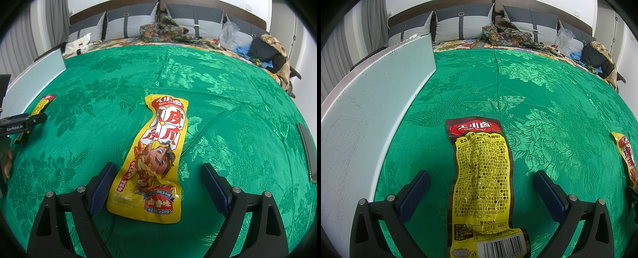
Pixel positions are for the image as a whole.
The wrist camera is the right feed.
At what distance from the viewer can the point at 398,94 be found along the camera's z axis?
139 millimetres

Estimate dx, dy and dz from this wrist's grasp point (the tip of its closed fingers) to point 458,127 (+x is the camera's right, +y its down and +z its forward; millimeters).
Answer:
(-24, -44, 4)

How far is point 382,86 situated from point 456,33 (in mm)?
1088

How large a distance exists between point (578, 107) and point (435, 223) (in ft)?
0.918

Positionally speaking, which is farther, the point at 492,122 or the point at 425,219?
the point at 492,122

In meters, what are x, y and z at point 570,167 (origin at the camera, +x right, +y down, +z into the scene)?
(0.103, 0.036, 0.110)

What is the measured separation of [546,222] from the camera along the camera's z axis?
80mm

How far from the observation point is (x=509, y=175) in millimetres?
100

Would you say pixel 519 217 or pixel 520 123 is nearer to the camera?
pixel 519 217

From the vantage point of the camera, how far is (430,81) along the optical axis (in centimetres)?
22.0

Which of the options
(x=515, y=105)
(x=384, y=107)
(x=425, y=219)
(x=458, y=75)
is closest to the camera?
(x=425, y=219)

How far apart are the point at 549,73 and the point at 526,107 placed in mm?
188

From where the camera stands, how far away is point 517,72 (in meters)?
0.239

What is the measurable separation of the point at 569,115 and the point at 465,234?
0.693 feet

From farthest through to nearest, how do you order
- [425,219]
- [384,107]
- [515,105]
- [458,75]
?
[458,75] > [515,105] > [384,107] > [425,219]

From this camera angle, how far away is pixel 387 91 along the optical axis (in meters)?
0.114

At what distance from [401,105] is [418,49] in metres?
0.112

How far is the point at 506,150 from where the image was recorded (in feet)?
0.376

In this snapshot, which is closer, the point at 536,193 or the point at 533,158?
the point at 536,193

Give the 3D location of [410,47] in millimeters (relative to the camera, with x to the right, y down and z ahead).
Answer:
(-113, -142, 132)

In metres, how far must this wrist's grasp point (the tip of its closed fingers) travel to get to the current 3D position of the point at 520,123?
0.074

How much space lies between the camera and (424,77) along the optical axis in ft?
0.679

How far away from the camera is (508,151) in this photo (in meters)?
0.115

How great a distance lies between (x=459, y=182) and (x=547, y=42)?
4.239ft

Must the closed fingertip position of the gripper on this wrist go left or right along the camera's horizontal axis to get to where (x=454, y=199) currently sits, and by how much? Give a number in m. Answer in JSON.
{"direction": "left", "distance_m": 0.021}

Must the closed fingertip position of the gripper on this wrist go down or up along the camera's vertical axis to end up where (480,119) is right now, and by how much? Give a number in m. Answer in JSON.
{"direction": "up", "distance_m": 0.055}

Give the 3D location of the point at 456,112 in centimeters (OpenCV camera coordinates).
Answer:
(-3.3, -3.2, 16.2)
